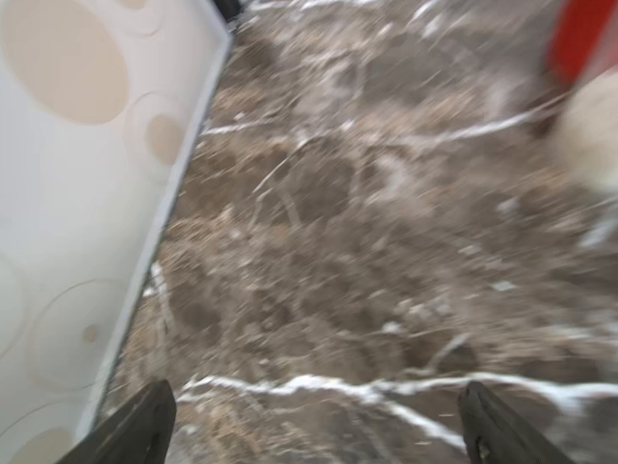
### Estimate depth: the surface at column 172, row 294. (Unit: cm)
The surface at column 172, row 294 sits about 26cm away.

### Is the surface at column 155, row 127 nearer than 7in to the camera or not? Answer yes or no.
no

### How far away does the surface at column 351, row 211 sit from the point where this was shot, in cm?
Looks like 23cm.

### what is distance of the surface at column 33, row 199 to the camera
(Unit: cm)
About 25cm from the camera.

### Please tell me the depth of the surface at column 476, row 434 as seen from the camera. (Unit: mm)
It's 85mm away.

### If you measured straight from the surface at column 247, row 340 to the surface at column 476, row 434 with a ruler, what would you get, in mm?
About 167mm.

